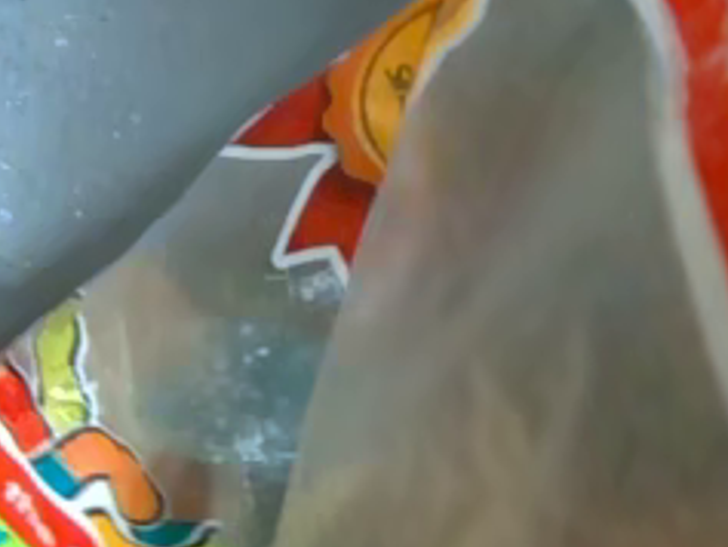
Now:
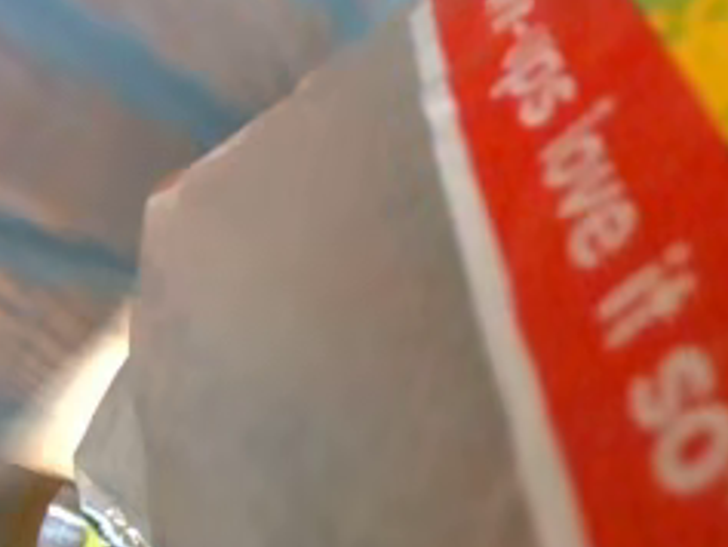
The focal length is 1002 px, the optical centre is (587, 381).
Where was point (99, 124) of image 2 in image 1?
out of view
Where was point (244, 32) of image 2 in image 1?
out of view
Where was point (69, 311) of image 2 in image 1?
out of view
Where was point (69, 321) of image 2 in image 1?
out of view
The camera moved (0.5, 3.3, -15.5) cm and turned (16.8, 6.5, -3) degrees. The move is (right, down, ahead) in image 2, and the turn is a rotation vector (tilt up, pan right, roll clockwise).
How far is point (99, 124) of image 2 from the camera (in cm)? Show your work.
Match in image 1: out of view, so can't triangulate
Estimated depth: about 17.0 cm
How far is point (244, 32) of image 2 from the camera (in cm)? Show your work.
Match in image 1: out of view, so can't triangulate
Estimated depth: about 18.8 cm
